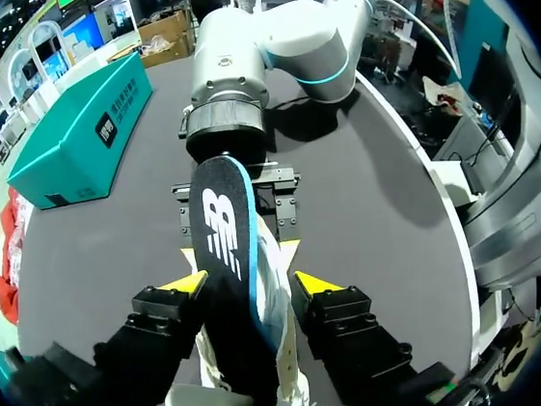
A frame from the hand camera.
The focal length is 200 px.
larger camera distance the spot at 393,308 or the spot at 380,78 = the spot at 380,78
the spot at 319,173 depth from viewpoint = 30.7 cm
distance from camera to the spot at 106,155 = 27.6 cm
shallower of the spot at 138,229 and the spot at 234,154 = the spot at 234,154
estimated depth of the spot at 144,189 = 29.0 cm
dist the spot at 144,189 to the spot at 393,308 = 41.2 cm
